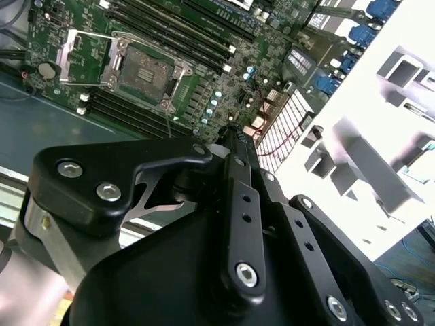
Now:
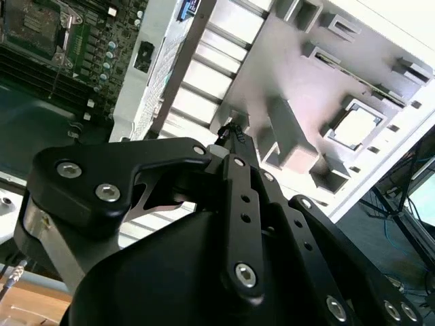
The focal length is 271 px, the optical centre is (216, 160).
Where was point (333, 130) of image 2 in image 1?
[407, 166]
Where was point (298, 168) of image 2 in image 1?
[406, 216]
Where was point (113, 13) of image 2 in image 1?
[228, 69]
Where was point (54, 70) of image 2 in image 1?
[156, 114]
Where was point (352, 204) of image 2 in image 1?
[411, 229]
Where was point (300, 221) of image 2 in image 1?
on the gripper
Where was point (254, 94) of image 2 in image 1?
[337, 134]
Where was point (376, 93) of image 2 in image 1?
out of view
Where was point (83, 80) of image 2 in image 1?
[182, 123]
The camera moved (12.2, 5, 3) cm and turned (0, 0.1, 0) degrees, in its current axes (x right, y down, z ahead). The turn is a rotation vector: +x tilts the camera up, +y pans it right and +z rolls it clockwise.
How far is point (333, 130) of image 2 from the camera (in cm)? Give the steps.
In image 1: (407, 166)
Lens distortion: small
Corrected for the turn = (407, 166) rotated by (0, -0.1, 0) degrees = (406, 166)
Parallax in x = 406 − 333 = 73 px
Pixels from centre = 406 − 216 = 190 px
Depth = (focal length × move right − pixels from centre × move ahead) / parallax = (271 × 12.2 − 190 × 3) / 73 = (3306.2 − 570) / 73 = 2736.2 / 73 = 37.5 cm
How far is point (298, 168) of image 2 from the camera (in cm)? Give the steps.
In image 1: (406, 216)
Lens distortion: small
Corrected for the turn = (406, 216) rotated by (0, -0.1, 0) degrees = (405, 216)
Parallax in x = 405 − 298 = 107 px
Pixels from centre = 405 − 216 = 189 px
Depth = (focal length × move right − pixels from centre × move ahead) / parallax = (271 × 12.2 − 189 × 3) / 107 = (3306.2 − 567) / 107 = 2739.2 / 107 = 25.6 cm
